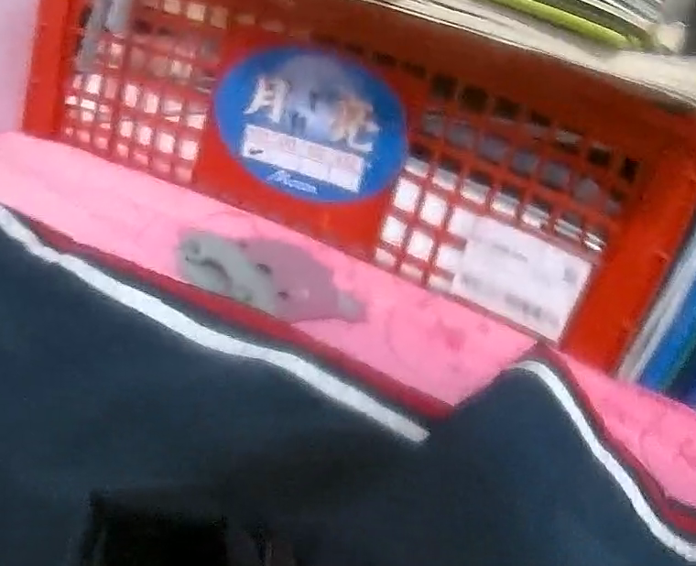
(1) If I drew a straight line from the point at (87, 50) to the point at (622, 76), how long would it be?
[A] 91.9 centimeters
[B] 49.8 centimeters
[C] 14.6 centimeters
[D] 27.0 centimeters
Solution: D
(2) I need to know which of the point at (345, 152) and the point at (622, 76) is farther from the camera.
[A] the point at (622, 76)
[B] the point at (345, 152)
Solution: B
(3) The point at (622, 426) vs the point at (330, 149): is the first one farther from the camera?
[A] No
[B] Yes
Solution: A
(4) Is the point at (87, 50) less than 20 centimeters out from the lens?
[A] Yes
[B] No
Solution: B
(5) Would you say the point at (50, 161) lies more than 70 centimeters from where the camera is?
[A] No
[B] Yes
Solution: A
